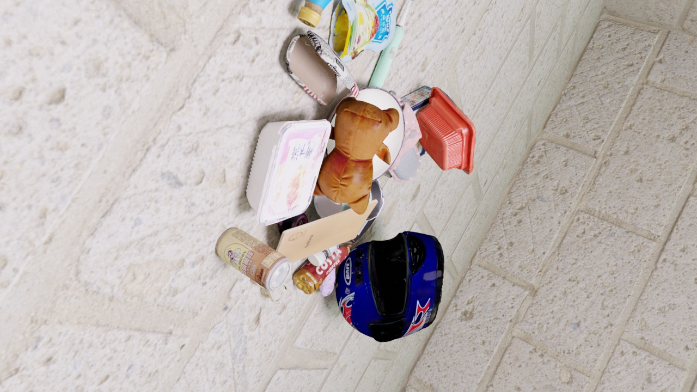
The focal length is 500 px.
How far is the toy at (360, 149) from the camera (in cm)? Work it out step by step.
Edge pixels: (369, 102), (343, 204)
Actual span ≈ 18.4 cm
Span in pixels = √((369 - 343)² + (204 - 102)²) = 105 px
Depth = focal length × actual span / span in pixels = 500 × 18.4 / 105 = 87.6 cm
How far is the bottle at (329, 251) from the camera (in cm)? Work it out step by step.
Edge pixels: (308, 261), (377, 215)
Actual span ≈ 18.2 cm
Span in pixels = √((377 - 308)² + (261 - 215)²) = 83 px
Depth = focal length × actual span / span in pixels = 500 × 18.2 / 83 = 109.6 cm
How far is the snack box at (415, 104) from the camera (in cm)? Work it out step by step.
Edge pixels: (418, 88), (403, 180)
Actual span ≈ 22.8 cm
Span in pixels = √((418 - 403)² + (180 - 88)²) = 93 px
Depth = focal length × actual span / span in pixels = 500 × 22.8 / 93 = 122.6 cm
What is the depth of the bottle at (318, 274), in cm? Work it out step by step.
Edge pixels: (345, 245), (301, 290)
Actual span ≈ 14.2 cm
Span in pixels = √((345 - 301)² + (290 - 245)²) = 63 px
Depth = focal length × actual span / span in pixels = 500 × 14.2 / 63 = 112.7 cm
